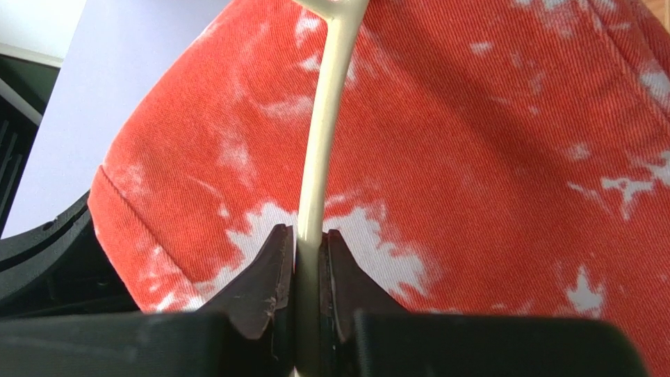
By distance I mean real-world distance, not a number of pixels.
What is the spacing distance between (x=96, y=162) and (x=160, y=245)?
2.614 feet

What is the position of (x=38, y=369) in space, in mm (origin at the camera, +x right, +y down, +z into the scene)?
(-21, 13, 31)

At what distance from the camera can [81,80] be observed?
0.90m

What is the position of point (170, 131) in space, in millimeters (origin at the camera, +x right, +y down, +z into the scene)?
(-71, -25, 190)

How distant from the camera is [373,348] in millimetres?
33

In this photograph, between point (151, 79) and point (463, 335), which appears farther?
point (151, 79)

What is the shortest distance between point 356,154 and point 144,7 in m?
0.99

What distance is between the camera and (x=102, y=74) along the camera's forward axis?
2.991ft

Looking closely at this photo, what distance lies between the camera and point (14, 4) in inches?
57.58

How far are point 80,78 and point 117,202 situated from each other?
2.817ft

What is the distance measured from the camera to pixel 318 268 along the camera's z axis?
0.353 feet

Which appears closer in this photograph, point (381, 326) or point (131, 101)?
point (381, 326)

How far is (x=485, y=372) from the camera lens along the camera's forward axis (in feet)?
0.10

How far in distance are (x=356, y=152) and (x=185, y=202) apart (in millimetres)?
82

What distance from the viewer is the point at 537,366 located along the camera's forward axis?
3.2 centimetres

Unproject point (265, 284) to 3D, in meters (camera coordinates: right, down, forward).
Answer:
(-0.014, 0.019, 0.091)

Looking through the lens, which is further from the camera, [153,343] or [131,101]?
[131,101]

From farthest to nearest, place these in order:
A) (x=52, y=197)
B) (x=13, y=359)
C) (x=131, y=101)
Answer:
(x=131, y=101)
(x=52, y=197)
(x=13, y=359)

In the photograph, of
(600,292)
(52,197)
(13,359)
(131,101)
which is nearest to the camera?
(13,359)

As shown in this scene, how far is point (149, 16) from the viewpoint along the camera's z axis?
0.96 metres

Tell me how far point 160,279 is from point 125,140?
0.06 meters

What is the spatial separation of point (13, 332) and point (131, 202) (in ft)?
0.59

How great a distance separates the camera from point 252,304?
0.262 feet
